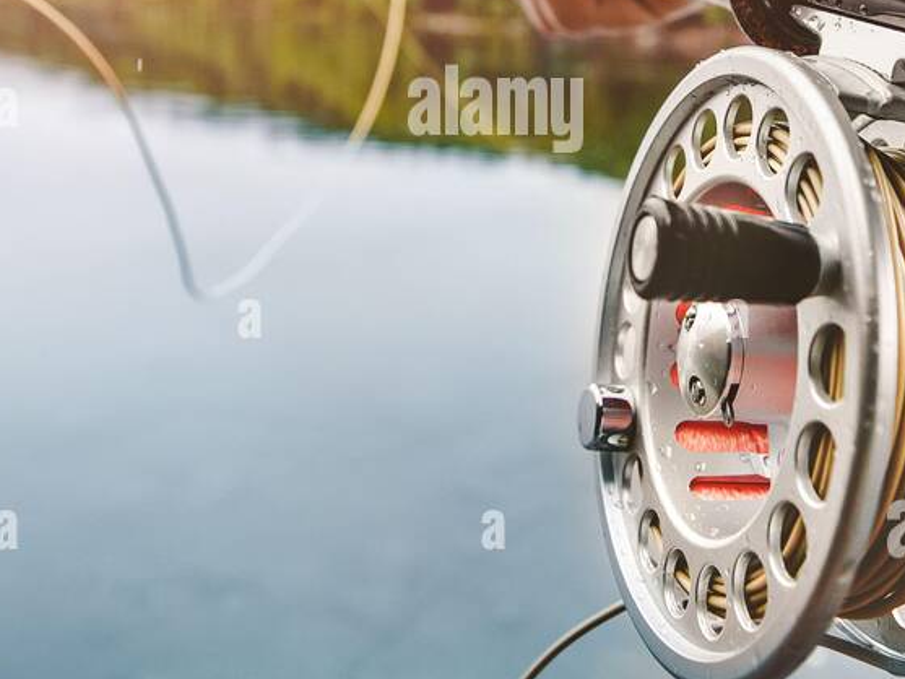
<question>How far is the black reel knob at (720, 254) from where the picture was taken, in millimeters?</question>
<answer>Approx. 222 millimeters</answer>
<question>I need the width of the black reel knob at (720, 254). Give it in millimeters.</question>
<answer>Approx. 12 millimeters</answer>
